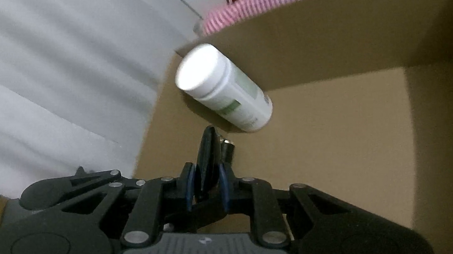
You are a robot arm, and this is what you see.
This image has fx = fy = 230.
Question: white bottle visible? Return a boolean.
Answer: True

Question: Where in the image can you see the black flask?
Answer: Not visible

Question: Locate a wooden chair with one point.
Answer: Not in this picture

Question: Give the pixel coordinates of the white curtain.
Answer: column 45, row 32

